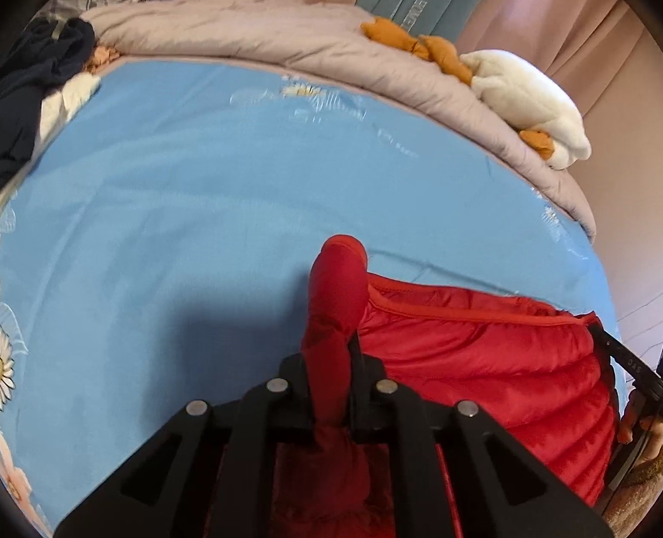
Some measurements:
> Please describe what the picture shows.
A black gripper holds a red quilted garment above a blue floral sheet, with a white and orange plush toy and dark clothing near the edges.
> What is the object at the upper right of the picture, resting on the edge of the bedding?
A white and orange plush toy
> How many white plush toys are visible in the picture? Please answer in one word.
One
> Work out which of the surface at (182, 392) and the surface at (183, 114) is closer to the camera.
the surface at (182, 392)
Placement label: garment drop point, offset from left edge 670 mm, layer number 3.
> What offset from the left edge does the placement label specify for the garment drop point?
The label specifies an offset of 670 mm from the left edge.
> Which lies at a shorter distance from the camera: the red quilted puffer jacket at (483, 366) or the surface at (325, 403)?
the surface at (325, 403)
